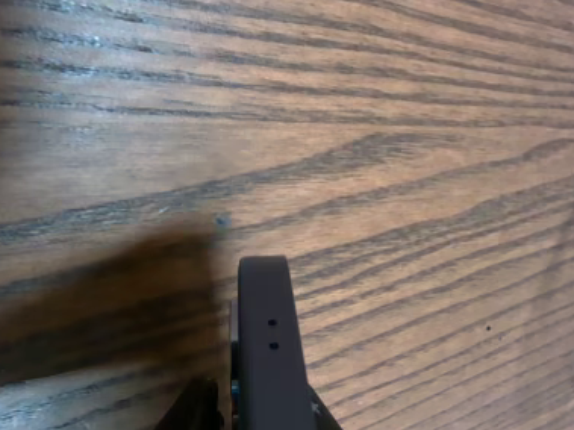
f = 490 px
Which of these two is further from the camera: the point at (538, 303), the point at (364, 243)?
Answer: the point at (538, 303)
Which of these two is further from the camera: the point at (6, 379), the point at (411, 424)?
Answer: the point at (411, 424)
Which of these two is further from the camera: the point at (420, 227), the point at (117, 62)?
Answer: the point at (420, 227)
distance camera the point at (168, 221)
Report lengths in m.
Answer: 0.092 meters
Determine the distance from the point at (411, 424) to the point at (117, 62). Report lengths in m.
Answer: 0.142 meters
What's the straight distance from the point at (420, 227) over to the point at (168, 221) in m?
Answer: 0.071 meters
